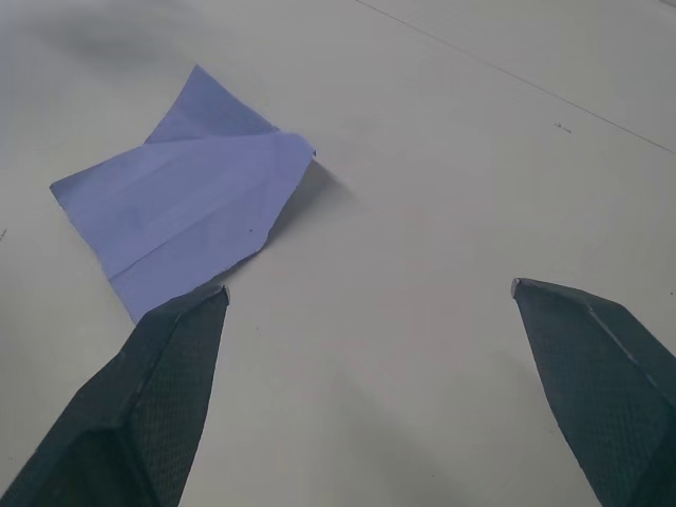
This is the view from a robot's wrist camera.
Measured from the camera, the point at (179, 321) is 7.2 centimeters away.
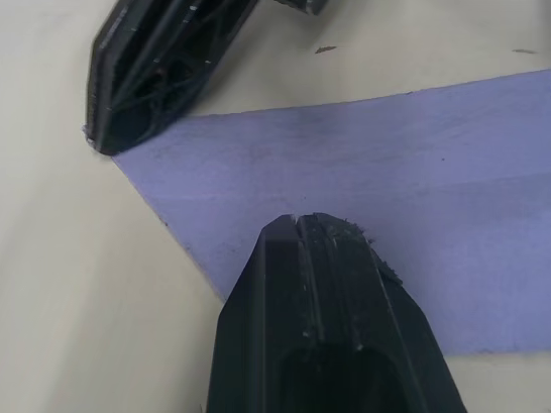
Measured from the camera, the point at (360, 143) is 11.0 centimeters away.
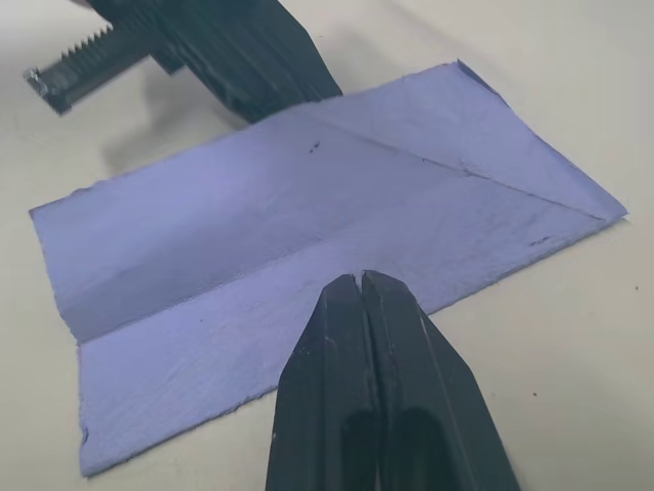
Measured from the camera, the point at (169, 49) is 12.8 centimeters away.
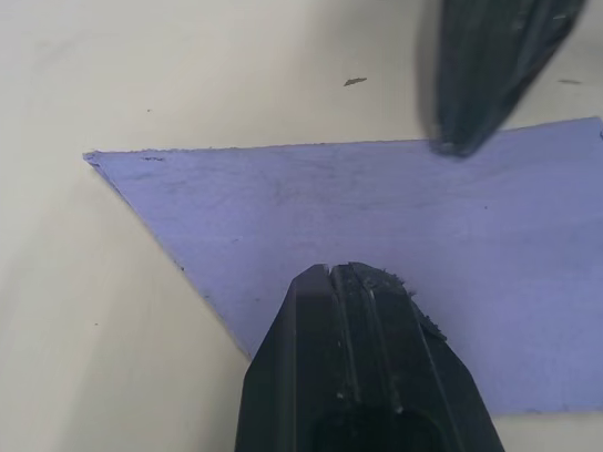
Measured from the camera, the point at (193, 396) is 8.7 centimeters away.
